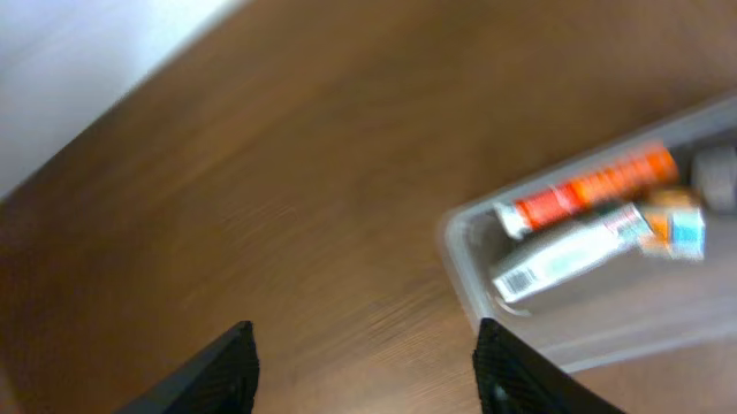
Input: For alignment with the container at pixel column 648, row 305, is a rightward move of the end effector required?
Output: yes
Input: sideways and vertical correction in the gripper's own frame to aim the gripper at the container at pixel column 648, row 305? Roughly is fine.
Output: right by 10 inches, down by 6 inches
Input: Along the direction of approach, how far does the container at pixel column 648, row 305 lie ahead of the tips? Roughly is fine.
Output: around 7 inches
